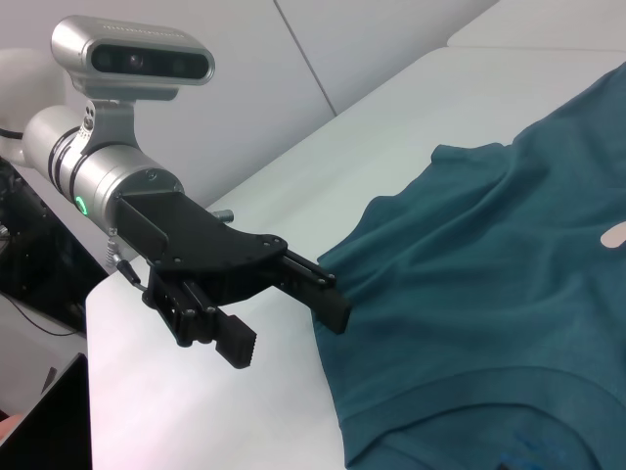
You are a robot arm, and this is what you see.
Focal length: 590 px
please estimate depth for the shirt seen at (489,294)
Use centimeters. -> 38.3
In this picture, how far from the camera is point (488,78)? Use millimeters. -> 667
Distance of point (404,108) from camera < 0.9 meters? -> yes
